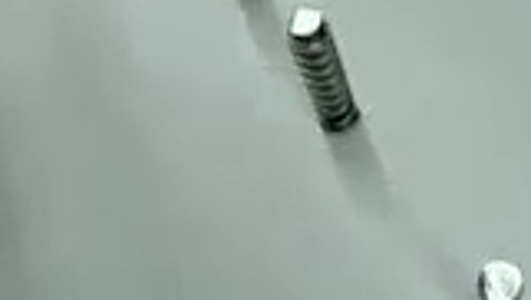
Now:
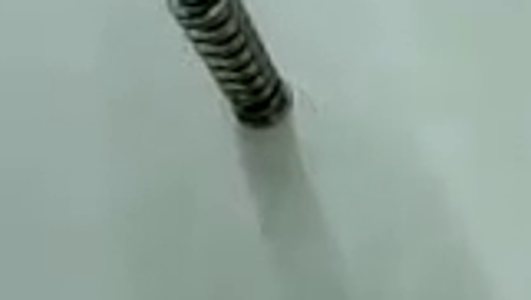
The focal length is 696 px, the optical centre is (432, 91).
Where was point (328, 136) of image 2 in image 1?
[390, 136]
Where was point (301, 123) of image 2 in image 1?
[369, 130]
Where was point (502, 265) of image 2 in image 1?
[526, 203]
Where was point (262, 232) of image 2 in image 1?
[352, 205]
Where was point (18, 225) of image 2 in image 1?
[154, 232]
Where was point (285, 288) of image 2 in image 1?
[375, 240]
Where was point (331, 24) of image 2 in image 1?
[378, 61]
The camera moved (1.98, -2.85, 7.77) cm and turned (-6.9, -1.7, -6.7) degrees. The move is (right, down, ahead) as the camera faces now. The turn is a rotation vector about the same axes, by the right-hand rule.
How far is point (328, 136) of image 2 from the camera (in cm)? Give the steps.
Same point in image 1: (390, 136)
Lens distortion: small
With the camera's turn undone = (390, 136) rotated by (6.9, 1.7, 6.7) degrees = (411, 48)
Shift in y = 48 - 136 = -88 px
Pixels from centre = 48 - 91 = -43 px
Depth = (focal length * move down - pixels from centre * move ahead) / shift = (696 * (-2.85) - (-43) * 7.77) / (-88) = (-1983.6 - (-334.11)) / (-88) = -1649.49 / (-88) = 18.7 cm
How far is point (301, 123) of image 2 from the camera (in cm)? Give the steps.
Same point in image 1: (369, 130)
Lens distortion: small
With the camera's turn undone = (369, 130) rotated by (6.9, 1.7, 6.7) degrees = (390, 40)
Shift in x = 390 - 301 = 89 px
Pixels from centre = 390 - 432 = -42 px
Depth = (focal length * move right - pixels from centre * move ahead) / shift = (696 * 1.98 - (-42) * 7.77) / 89 = (1378.08 - (-326.34)) / 89 = 1704.42 / 89 = 19.2 cm
